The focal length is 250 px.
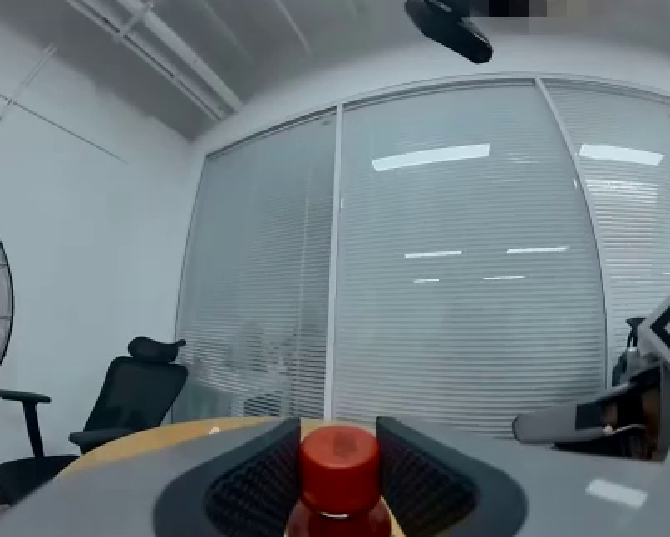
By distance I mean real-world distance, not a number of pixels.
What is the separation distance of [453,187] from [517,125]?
0.494 metres

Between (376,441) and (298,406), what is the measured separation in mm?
1084

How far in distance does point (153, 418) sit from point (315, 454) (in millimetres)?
1262

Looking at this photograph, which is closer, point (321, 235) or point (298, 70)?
point (321, 235)

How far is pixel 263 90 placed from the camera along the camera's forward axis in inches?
67.74

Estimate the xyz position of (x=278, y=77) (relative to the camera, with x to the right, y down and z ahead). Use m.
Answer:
(-0.435, -1.481, 1.703)

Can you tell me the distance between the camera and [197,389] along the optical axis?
49.09 inches

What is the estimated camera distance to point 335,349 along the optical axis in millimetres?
1001

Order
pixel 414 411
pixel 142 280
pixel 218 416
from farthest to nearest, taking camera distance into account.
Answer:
pixel 142 280 > pixel 218 416 > pixel 414 411

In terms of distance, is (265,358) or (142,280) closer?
(265,358)

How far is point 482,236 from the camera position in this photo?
91.0cm

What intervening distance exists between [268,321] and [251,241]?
1.499ft

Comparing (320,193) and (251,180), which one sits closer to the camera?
(320,193)

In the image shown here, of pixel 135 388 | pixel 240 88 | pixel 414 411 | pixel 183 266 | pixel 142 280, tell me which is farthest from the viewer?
pixel 240 88

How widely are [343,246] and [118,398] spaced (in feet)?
4.384

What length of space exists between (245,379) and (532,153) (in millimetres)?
1734

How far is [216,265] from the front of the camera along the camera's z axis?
1404mm

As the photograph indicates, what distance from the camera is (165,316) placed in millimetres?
1422

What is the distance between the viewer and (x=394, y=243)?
3.417 feet

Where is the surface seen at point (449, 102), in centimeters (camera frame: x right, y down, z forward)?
(58.1, -88.1, 113.3)

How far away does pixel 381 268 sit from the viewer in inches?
40.69

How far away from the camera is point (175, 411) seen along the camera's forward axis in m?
1.276

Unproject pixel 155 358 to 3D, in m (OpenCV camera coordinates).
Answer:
(-0.932, 0.439, 1.083)
